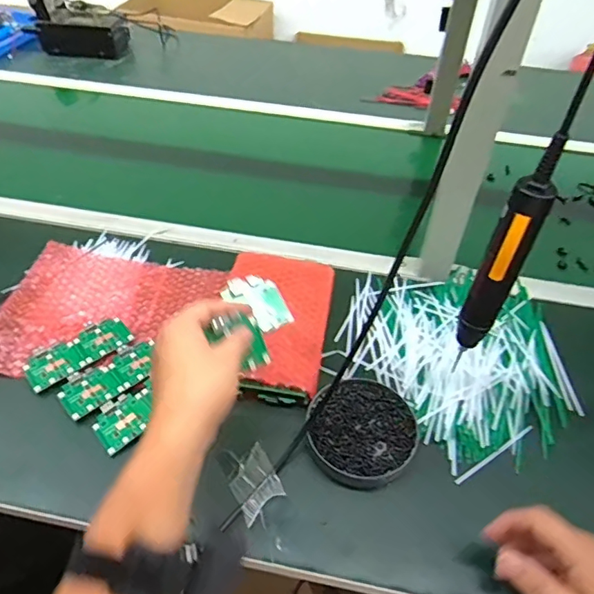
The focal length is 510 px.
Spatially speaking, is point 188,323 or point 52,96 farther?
point 52,96

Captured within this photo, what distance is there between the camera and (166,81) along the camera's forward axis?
4.389 ft

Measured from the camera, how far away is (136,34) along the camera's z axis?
4.316ft

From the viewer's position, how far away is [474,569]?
44.7 cm

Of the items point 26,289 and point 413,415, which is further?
point 26,289

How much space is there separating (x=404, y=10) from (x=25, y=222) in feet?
7.796

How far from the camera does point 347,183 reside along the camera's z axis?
930 millimetres

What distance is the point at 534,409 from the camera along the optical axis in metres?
0.565

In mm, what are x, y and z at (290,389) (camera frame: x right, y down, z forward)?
(-7, 100, 548)

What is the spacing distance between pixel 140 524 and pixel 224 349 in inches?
5.38

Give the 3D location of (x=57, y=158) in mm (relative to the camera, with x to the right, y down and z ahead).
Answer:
(-480, -278, 1014)

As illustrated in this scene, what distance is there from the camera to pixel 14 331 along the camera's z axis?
59.0 cm

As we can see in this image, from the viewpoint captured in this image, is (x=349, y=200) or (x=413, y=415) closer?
(x=413, y=415)

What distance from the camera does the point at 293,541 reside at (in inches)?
18.26

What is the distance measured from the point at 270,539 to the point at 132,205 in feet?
2.612

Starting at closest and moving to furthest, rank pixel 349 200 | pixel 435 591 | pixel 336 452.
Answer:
pixel 435 591
pixel 336 452
pixel 349 200

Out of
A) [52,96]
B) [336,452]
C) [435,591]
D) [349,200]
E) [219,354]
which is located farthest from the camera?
[52,96]

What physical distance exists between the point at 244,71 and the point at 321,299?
3.160ft

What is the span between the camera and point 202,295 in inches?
26.63

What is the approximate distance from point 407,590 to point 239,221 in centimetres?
77.5

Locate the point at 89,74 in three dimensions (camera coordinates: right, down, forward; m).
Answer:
(-0.491, -0.527, 1.196)

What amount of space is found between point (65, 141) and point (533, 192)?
921 mm

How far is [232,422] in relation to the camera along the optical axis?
0.543 meters
